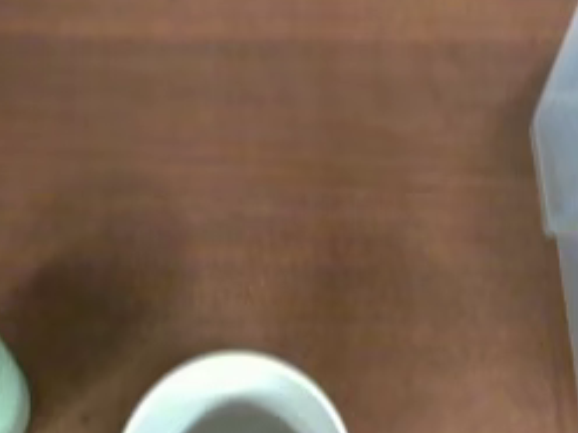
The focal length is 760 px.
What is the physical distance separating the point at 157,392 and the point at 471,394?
0.493 feet

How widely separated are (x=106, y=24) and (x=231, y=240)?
146mm

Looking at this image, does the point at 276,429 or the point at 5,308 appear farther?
the point at 5,308

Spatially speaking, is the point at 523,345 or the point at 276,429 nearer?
the point at 276,429

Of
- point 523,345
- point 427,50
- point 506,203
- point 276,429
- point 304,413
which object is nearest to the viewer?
point 304,413

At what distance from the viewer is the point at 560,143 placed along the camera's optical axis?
32.4 centimetres

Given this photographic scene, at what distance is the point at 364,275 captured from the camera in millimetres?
356

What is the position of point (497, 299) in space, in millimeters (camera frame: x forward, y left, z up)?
(352, -96, -38)

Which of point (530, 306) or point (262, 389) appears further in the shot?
point (530, 306)

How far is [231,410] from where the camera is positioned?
12.46 inches

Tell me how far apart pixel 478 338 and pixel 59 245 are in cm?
20.0

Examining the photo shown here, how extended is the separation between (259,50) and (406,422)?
20.3 centimetres

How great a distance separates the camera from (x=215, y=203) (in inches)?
14.55

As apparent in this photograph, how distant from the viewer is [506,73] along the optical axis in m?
0.398

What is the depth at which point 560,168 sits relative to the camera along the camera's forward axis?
1.069ft

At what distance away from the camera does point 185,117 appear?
388 millimetres

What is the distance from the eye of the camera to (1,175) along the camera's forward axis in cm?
37.5

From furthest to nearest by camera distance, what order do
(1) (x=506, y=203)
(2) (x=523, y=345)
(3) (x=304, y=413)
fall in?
(1) (x=506, y=203), (2) (x=523, y=345), (3) (x=304, y=413)

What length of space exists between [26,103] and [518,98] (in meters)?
0.257

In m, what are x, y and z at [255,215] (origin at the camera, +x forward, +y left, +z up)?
(0.368, 0.017, 0.001)

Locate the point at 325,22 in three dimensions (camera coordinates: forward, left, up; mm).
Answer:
(411, -20, 107)

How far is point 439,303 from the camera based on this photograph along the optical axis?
0.351m

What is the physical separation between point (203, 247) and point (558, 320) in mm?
166
